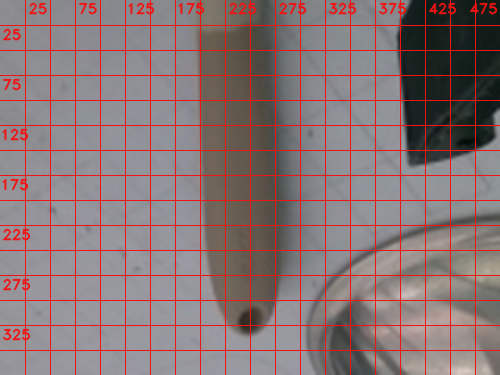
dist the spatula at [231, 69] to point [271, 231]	56 millimetres
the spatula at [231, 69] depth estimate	158 millimetres
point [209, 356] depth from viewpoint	270 millimetres
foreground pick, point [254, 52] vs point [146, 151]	Point [254, 52]
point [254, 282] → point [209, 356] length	85 millimetres
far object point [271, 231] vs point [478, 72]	Point [271, 231]
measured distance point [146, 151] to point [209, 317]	85 millimetres
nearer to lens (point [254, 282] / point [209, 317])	Point [254, 282]
